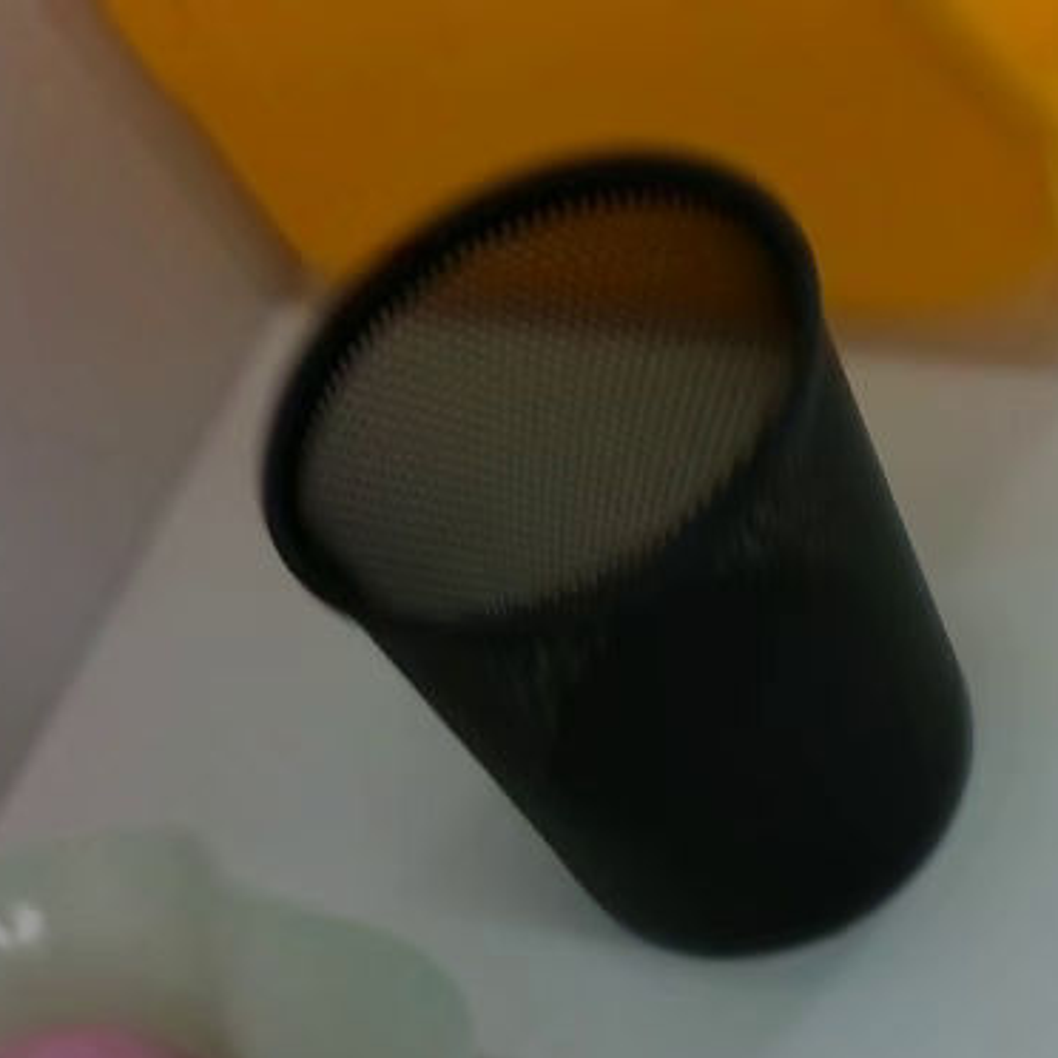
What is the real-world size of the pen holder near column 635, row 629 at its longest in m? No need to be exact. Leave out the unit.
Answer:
0.13
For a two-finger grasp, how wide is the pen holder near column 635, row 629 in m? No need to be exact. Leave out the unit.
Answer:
0.07
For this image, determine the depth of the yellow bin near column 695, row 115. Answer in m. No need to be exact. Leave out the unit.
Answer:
0.32
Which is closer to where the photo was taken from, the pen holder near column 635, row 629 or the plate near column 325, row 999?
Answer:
pen holder
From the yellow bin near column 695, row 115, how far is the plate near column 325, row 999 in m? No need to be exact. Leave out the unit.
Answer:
0.17
